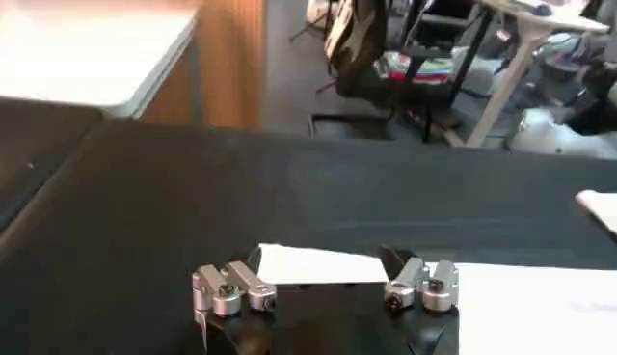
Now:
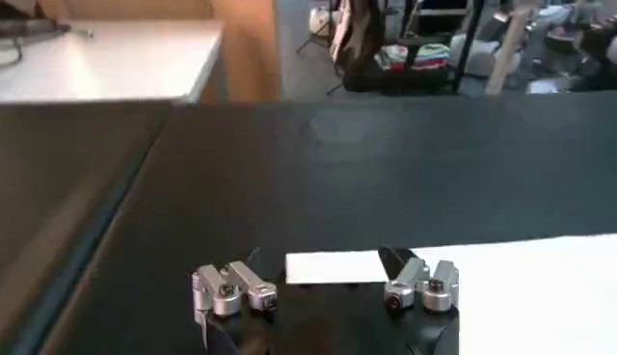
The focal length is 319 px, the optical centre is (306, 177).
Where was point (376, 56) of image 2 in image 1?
[375, 63]
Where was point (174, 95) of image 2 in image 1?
[104, 101]
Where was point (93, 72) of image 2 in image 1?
out of view
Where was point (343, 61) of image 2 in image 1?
[338, 62]
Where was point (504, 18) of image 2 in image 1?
[506, 37]
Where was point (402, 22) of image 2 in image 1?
[405, 26]
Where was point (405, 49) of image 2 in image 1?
[407, 59]
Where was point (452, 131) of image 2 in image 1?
[485, 216]
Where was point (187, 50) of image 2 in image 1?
[144, 34]
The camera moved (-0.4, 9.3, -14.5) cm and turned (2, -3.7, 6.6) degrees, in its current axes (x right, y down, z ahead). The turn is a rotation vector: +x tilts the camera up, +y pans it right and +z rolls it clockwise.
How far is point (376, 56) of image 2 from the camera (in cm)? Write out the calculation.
Same point in image 1: (375, 63)
Lens distortion: small
With the camera's turn undone = (375, 63) rotated by (-2, 3.7, -6.6) degrees = (383, 65)
Shift in y = 65 − 56 = 9 px, too small to triangulate
Estimated depth ≈ 158.4 cm
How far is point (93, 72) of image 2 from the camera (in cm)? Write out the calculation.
Same point in image 1: out of view, so can't triangulate
Estimated depth ≈ 65.1 cm
